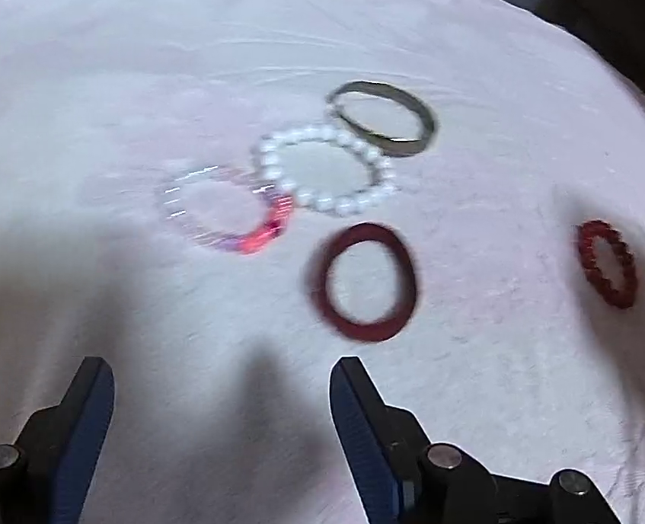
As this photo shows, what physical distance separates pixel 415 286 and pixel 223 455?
0.338ft

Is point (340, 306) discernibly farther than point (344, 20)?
No

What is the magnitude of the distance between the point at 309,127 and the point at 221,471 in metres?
0.175

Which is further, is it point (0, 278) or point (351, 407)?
point (0, 278)

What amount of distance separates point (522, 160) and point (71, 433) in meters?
0.290

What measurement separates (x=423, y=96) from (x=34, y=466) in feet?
0.982

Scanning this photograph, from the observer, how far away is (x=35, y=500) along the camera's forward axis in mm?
65

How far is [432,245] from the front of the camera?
8.48 inches

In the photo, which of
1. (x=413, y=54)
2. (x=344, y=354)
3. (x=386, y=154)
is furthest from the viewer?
(x=413, y=54)

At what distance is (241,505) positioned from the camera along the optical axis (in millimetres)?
131

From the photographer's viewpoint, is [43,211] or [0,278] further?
[43,211]

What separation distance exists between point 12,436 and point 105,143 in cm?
15.0

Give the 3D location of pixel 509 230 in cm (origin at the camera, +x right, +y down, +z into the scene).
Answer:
(10.1, -1.6, 23.7)

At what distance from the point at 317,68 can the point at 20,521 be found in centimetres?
29.1

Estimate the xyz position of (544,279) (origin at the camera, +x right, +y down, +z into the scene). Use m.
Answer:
(0.116, 0.009, 0.222)

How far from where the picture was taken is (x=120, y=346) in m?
0.154

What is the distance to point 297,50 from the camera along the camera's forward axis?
301 mm

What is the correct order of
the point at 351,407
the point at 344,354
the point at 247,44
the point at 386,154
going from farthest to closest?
1. the point at 247,44
2. the point at 386,154
3. the point at 344,354
4. the point at 351,407

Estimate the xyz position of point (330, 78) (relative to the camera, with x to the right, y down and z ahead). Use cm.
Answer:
(0.9, -11.6, 28.4)

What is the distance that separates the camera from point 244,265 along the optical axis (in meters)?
0.186

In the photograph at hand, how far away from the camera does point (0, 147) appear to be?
0.197 meters

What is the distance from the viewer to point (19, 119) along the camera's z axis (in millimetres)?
211

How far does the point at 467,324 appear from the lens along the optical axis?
193mm
